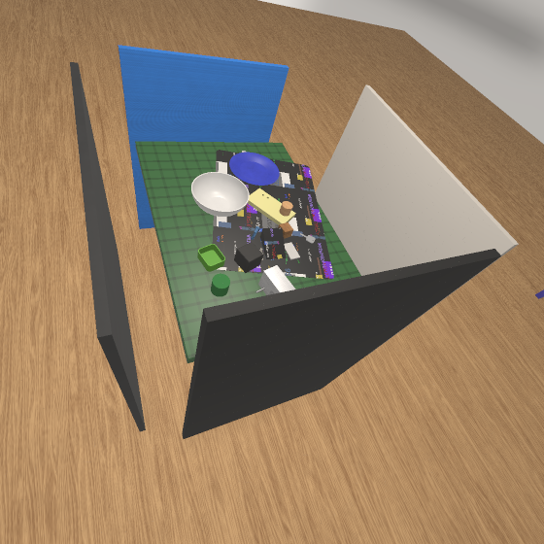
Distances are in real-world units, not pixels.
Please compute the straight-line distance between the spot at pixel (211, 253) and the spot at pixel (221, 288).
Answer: 150 mm
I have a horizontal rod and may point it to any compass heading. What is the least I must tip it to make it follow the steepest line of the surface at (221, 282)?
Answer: 1 deg
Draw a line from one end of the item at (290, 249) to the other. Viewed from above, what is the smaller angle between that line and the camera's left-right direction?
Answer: 65 deg
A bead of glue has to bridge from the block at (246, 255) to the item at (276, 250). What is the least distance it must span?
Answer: 34 mm
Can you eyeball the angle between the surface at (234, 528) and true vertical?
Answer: 90 deg
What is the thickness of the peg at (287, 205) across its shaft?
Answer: 38 mm
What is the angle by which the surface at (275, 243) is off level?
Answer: 28 deg
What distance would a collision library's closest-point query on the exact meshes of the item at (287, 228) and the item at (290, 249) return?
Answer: 21 mm
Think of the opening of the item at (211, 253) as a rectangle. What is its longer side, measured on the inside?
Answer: 62 mm
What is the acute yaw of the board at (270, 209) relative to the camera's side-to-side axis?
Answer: 35 deg
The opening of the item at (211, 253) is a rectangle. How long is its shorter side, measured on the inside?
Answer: 53 mm
